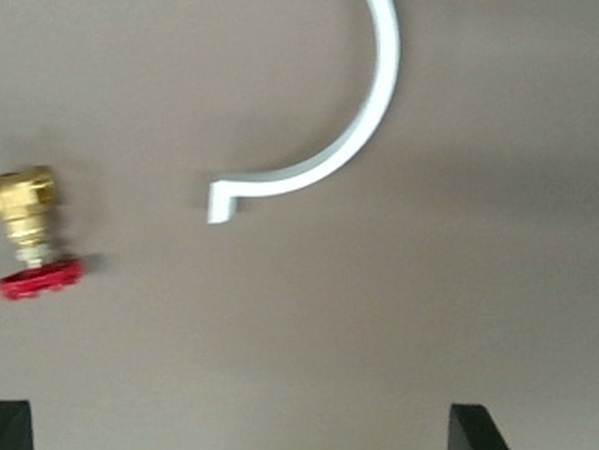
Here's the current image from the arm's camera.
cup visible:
No.
pixel of the red handle:
(40, 279)
